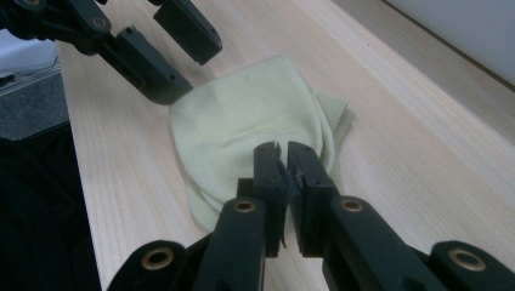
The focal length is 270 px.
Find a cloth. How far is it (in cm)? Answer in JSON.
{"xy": [256, 107], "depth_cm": 15.3}
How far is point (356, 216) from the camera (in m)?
0.061
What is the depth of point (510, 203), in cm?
12.9
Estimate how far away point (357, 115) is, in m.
0.161
